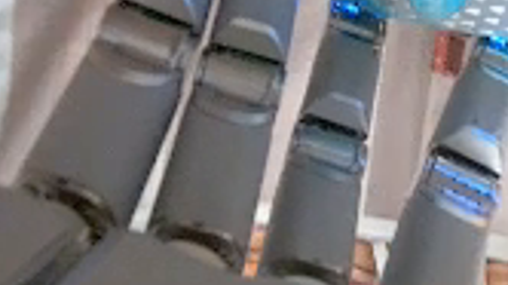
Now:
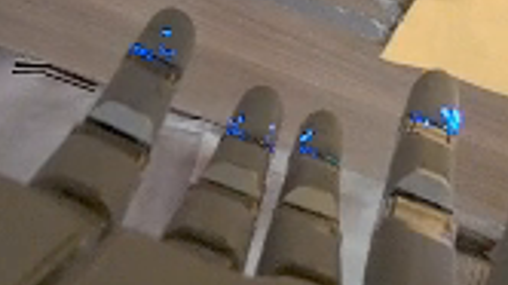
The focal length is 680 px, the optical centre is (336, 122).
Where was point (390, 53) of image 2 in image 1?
out of view
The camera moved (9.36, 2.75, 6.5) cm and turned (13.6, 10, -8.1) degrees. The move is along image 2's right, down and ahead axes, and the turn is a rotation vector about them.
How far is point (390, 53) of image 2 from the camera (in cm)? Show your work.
Match in image 1: out of view, so can't triangulate
Estimated depth ≈ 28.6 cm
